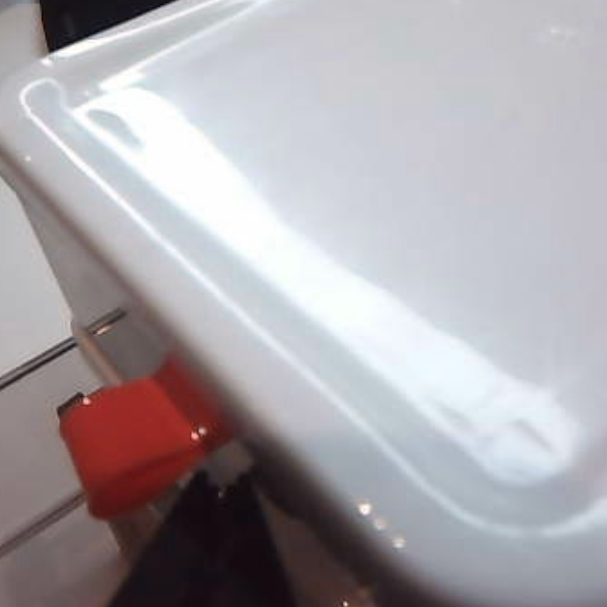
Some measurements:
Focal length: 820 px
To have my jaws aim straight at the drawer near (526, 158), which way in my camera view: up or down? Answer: up
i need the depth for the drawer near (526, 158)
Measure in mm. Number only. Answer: 115
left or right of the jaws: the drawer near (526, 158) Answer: right
